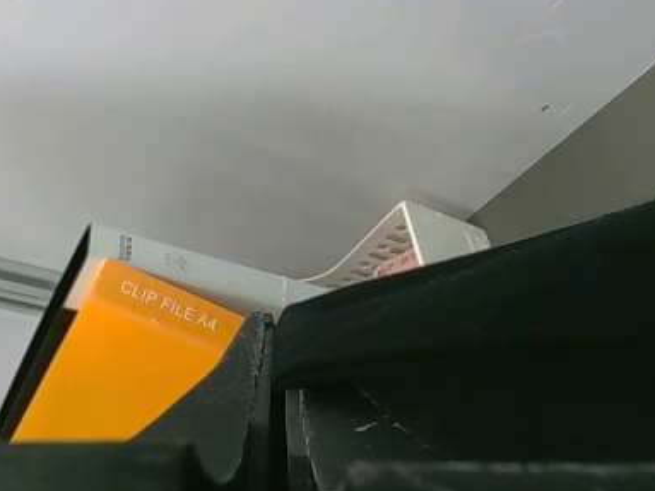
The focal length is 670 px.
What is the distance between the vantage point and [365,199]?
0.541 meters

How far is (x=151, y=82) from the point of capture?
421 mm

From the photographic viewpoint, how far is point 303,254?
586mm

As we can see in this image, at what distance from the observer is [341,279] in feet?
1.840

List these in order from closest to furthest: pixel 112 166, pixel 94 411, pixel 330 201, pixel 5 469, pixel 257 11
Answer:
pixel 5 469
pixel 94 411
pixel 257 11
pixel 112 166
pixel 330 201

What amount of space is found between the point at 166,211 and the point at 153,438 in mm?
455

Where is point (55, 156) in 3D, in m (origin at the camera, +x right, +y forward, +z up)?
(-0.192, 0.456, 0.063)

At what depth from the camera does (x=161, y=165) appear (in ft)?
1.567

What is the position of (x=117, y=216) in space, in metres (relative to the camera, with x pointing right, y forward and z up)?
(-0.165, 0.512, 0.023)

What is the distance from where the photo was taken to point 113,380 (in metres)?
0.349

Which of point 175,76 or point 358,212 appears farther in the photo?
point 358,212

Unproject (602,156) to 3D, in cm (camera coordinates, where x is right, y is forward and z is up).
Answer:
(19.3, 48.3, 6.3)

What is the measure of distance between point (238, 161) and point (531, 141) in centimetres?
22.1

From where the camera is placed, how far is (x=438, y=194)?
54.8 cm

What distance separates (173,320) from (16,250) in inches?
10.20

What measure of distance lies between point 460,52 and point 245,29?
0.141 meters

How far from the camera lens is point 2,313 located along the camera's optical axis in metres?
0.538

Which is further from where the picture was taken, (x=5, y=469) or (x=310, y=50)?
(x=310, y=50)

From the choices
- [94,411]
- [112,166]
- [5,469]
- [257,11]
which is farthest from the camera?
[112,166]

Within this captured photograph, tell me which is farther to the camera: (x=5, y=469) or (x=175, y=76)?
(x=175, y=76)

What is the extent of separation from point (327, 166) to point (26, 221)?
0.236 meters

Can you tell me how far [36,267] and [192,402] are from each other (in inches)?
19.77

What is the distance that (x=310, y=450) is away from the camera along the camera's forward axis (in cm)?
7.5
